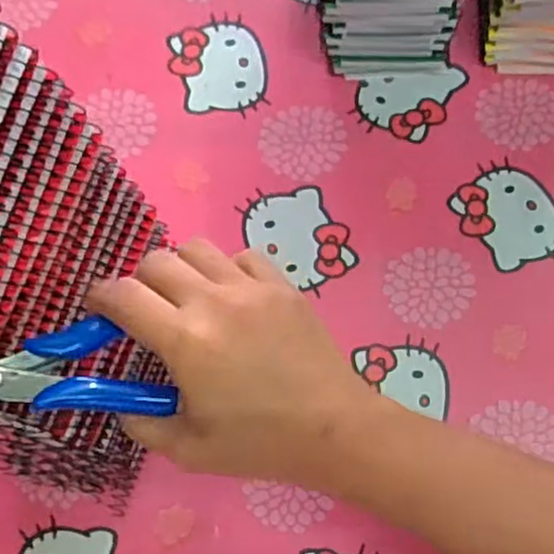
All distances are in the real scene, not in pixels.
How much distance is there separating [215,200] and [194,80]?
104 millimetres

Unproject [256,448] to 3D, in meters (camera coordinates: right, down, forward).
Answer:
(-0.008, 0.069, 0.257)

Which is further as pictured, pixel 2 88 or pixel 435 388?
pixel 435 388

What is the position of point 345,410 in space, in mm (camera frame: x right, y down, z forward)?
(28, 55, 263)

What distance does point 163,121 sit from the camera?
1.829 feet

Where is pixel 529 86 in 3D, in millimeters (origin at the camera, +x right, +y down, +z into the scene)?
(204, -150, 530)

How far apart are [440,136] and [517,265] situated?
121 millimetres

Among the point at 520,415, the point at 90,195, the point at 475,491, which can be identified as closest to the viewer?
the point at 475,491

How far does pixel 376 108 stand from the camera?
1.767 ft

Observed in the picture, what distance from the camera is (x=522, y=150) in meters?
0.514

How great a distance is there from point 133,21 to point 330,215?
0.758 feet

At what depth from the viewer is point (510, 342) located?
18.09 inches

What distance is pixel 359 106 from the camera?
54.1cm

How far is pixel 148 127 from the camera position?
557 mm

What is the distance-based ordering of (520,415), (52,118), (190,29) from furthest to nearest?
(190,29) → (520,415) → (52,118)

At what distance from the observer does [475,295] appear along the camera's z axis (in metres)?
0.474

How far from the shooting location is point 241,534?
43.7 cm

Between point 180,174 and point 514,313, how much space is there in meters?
0.275

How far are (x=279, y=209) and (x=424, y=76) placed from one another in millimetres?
161

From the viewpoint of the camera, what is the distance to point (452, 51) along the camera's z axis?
54.0 cm

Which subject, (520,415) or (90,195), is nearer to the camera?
(90,195)

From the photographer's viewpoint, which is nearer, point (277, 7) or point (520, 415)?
point (520, 415)
